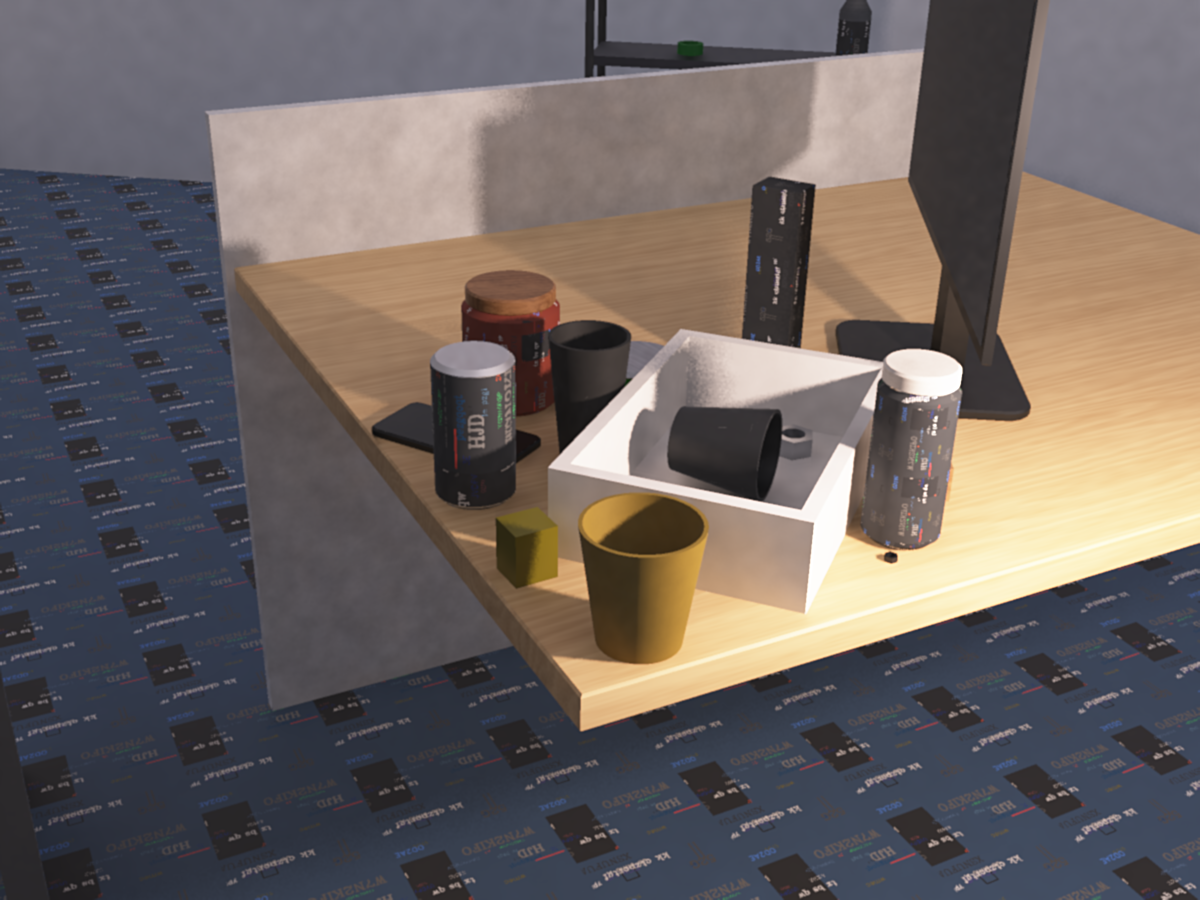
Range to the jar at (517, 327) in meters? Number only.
1.22
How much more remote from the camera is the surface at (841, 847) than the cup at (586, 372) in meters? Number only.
0.55
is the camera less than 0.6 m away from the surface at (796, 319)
no
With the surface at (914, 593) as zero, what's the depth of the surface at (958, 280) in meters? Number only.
0.20
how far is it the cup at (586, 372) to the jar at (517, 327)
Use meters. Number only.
0.12
